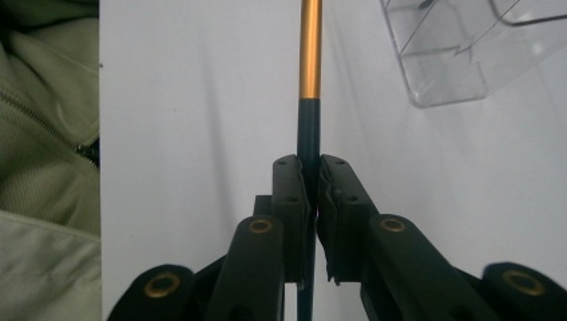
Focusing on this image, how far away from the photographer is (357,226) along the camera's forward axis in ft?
0.23

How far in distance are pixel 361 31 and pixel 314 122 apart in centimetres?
16.9

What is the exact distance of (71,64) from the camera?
0.997 ft

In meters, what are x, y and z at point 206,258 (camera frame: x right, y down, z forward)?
(-0.048, 0.062, 0.181)

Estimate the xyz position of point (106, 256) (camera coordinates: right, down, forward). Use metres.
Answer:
(-0.110, 0.060, 0.181)

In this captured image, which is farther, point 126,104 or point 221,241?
point 126,104

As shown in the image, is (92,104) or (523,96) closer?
(523,96)

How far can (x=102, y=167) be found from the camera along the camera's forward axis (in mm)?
194

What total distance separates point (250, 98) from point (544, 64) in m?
0.22

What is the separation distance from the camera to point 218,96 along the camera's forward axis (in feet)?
0.68

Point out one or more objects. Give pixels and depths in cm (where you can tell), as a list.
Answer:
- brush [308,68]: 8.6 cm
- pale sleeve [42,166]

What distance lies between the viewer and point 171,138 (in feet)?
0.66

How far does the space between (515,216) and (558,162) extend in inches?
2.05

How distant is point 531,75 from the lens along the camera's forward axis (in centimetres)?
21.7

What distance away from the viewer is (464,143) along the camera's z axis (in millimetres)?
203

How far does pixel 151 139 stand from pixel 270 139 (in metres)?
0.08

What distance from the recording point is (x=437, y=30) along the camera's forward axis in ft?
0.54

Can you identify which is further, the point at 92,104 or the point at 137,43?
the point at 92,104
